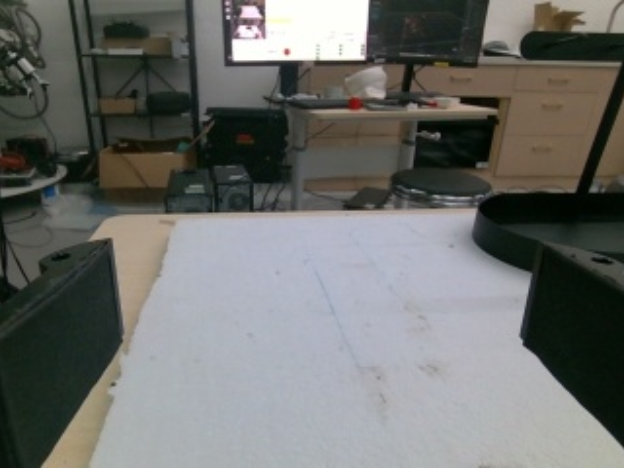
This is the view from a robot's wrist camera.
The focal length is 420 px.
Where along the depth axis is point (494,205), counting from the camera?
47.1 cm.

Roughly how much farther back than point (443,334) is point (260,151)?
253.6 cm.

How far into the scene is point (545,24), counting from the camera?
309.5 cm.

How far is point (615,418) from me, looking through this camera?
7.7 cm.

Compare the depth of point (301,400) and point (43,100). Which is farther?
Point (43,100).

Determine the distance from point (443,334) to point (545,24).
356.0 cm.

